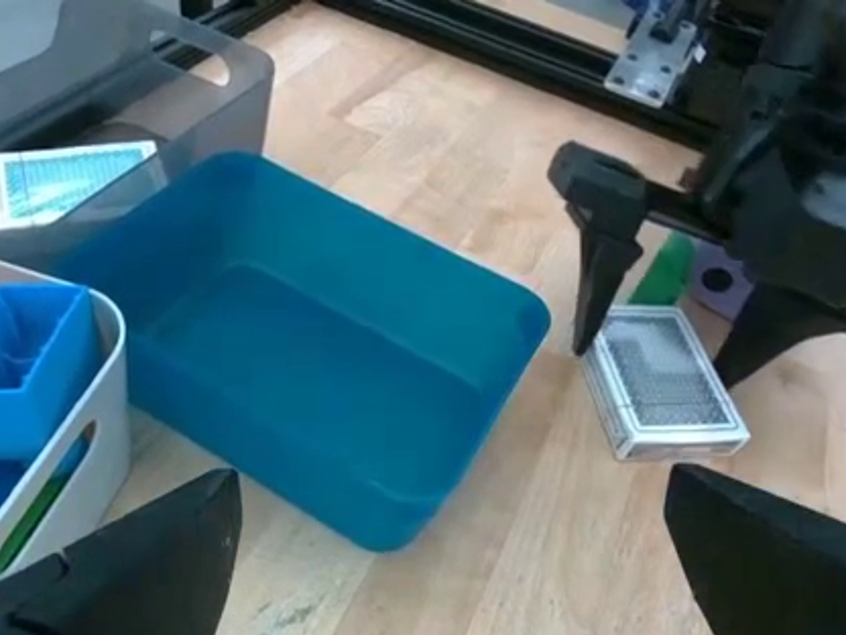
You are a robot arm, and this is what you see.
the pack fingertip range: 27.0 centimetres
